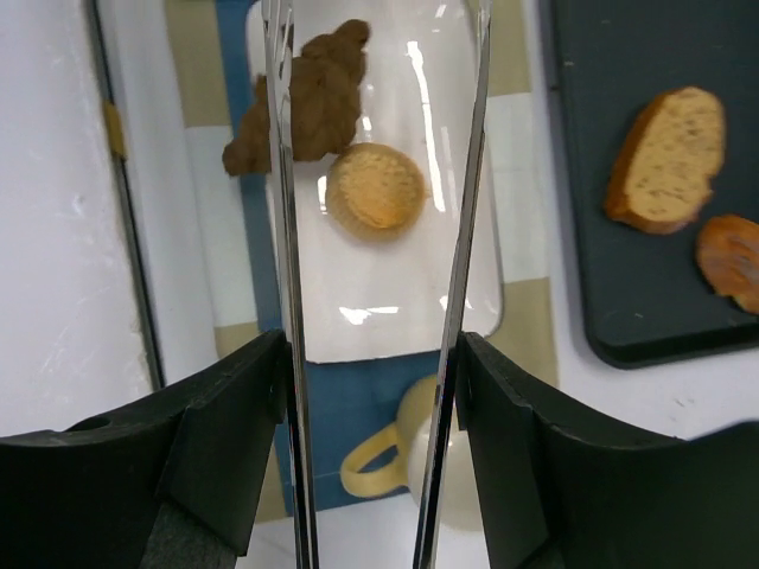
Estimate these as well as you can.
Operator: In terms of width, is the bread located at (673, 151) larger than 10 centimetres? (Y/N)
Robot: N.
Operator: In the wrist camera's frame, what's the left/right, up/down and forward/back translation from the bread located at (673, 151) to the dark tray located at (652, 308)? I need it in centimetres.
Robot: 0 to the left, 12 down, 3 forward
